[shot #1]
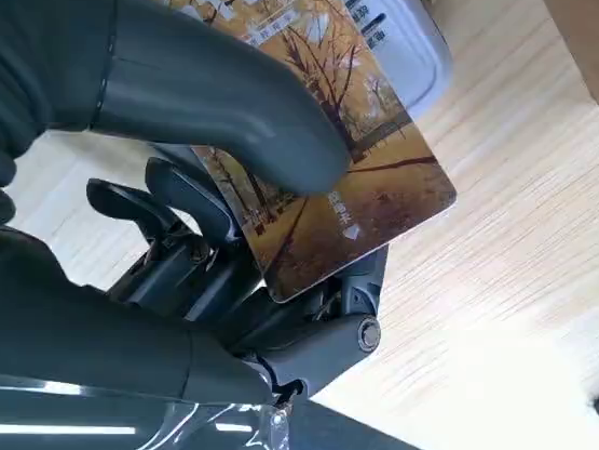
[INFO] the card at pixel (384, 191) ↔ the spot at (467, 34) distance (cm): 8
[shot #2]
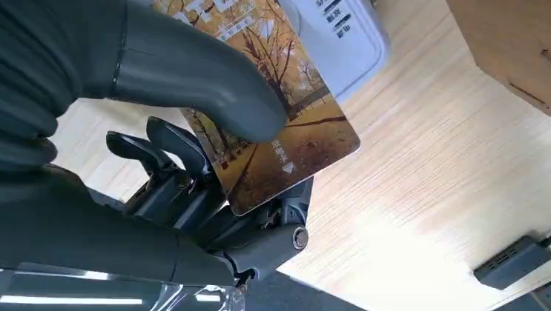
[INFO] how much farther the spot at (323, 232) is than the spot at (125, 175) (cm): 6
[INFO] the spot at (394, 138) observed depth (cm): 21
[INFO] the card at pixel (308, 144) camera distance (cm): 11
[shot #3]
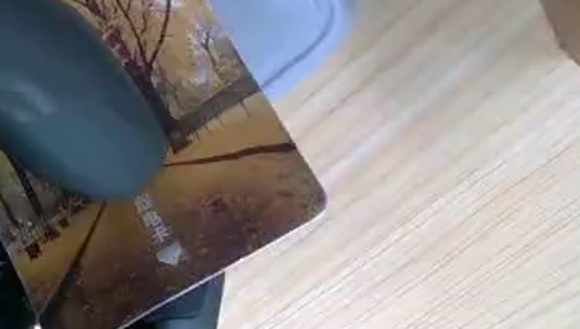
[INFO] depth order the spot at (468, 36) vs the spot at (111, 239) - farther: spot at (468, 36)
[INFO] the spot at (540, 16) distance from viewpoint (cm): 19
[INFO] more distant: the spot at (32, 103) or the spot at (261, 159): spot at (261, 159)
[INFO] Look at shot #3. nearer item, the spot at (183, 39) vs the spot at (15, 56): spot at (15, 56)
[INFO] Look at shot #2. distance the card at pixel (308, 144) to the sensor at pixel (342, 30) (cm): 6
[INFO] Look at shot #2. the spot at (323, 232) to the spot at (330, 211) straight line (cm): 2
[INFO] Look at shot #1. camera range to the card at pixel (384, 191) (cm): 11
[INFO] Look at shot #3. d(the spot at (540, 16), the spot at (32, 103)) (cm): 15
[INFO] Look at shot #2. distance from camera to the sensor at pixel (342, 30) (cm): 14
